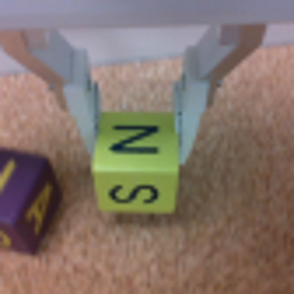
**Question:** What gripper opening do I need for the yellow block?
**Answer:** 4 centimetres.

**Question:** What is the Euclidean distance between the yellow block near (134, 166) and the small dark purple cube near (22, 190)?
**Answer:** 5 centimetres.

